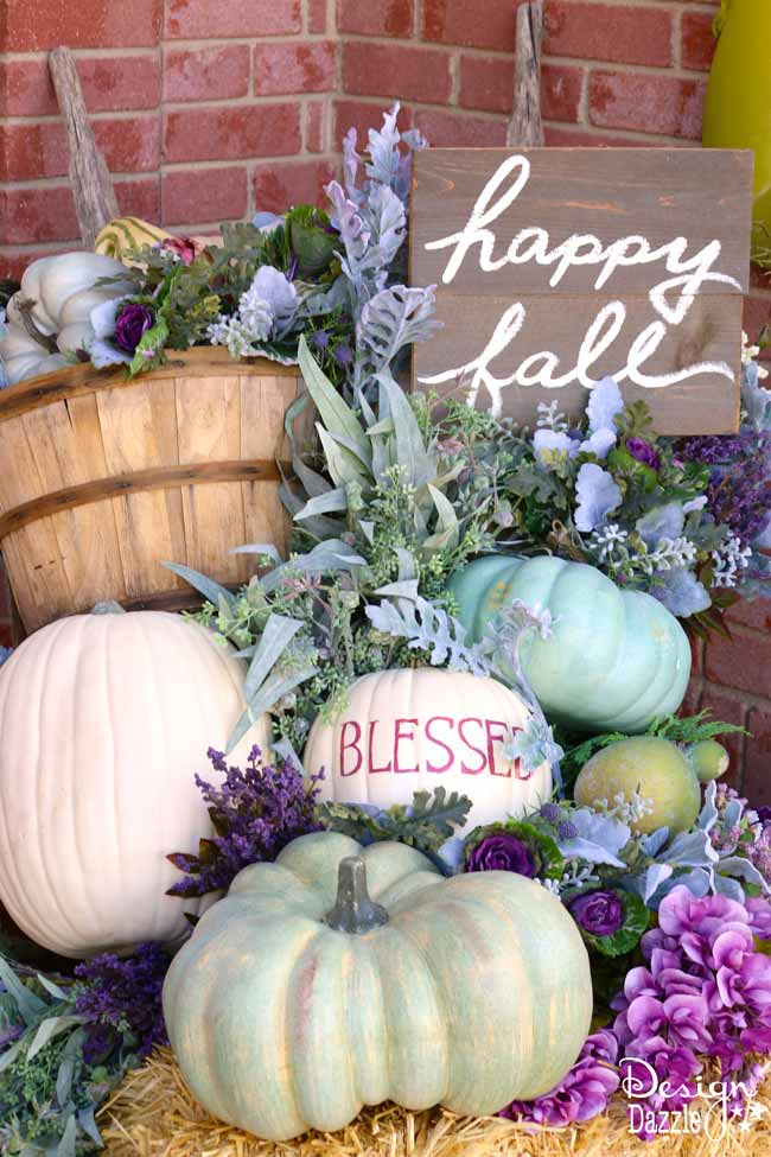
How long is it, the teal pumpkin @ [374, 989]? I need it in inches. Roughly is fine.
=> It measures roughly 13 in.
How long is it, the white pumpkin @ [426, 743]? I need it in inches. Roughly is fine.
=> It measures roughly 8 in.
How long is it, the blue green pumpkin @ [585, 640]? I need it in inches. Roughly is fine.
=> It measures roughly 9 in.
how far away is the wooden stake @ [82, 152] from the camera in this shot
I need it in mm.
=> That's 2592 mm.
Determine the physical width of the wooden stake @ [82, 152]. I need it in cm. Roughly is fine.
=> 3 cm
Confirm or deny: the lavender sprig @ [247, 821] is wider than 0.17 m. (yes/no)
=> no
